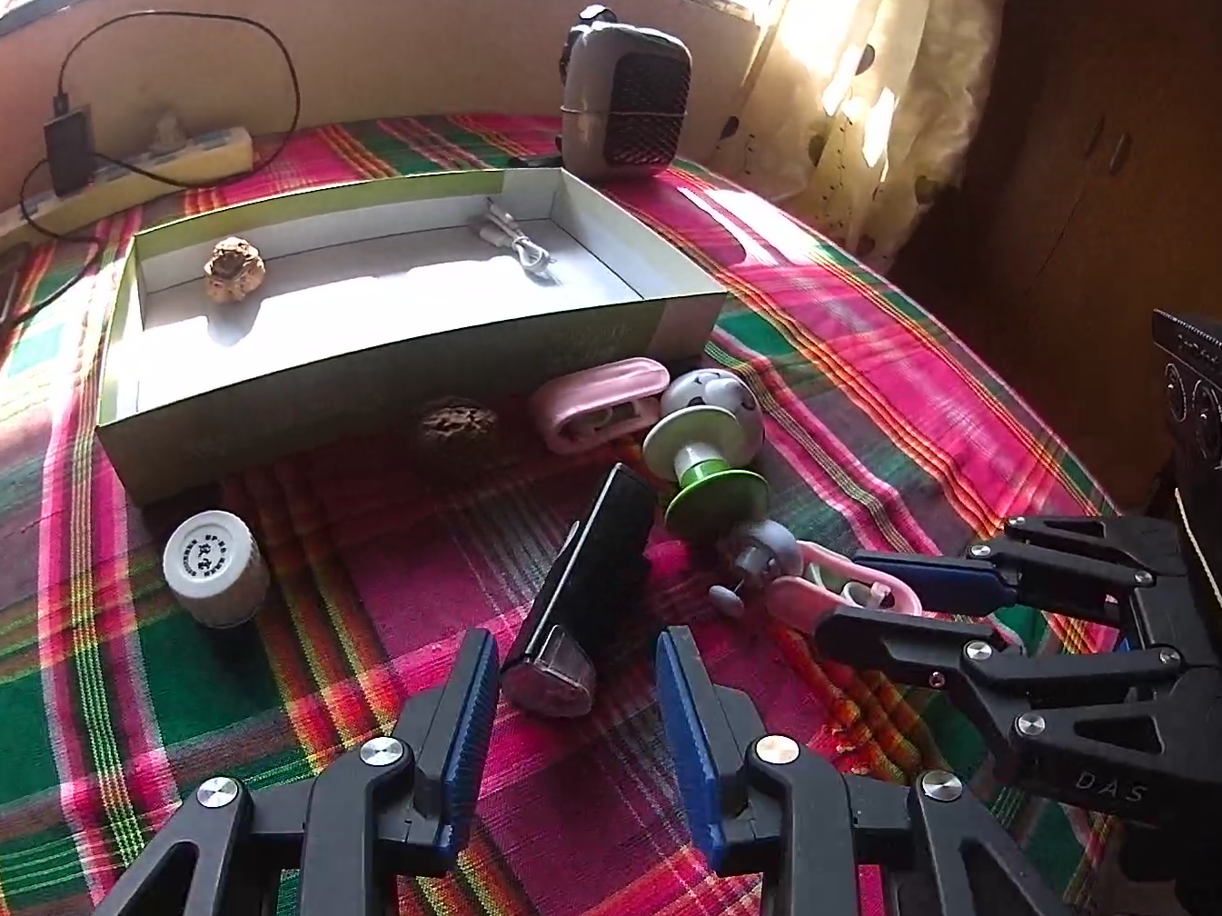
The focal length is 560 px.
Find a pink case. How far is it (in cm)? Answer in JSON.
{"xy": [598, 402], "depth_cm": 17.9}
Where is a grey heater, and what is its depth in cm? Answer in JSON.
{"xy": [627, 106], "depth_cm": 33.8}
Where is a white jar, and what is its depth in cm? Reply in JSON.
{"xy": [212, 562], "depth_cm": 11.9}
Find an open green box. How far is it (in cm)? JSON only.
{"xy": [393, 379], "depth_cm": 16.7}
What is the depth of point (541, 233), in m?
0.30
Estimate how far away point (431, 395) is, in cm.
18.2
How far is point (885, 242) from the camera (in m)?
0.74
